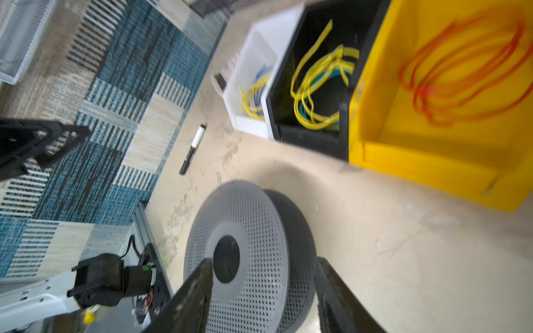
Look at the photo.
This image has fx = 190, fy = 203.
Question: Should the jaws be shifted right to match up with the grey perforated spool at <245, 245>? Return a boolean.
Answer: false

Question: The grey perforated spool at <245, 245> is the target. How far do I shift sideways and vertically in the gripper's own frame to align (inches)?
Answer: left: 0.8 inches; down: 4.0 inches

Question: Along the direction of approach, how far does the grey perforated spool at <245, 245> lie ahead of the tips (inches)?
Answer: 4.1 inches

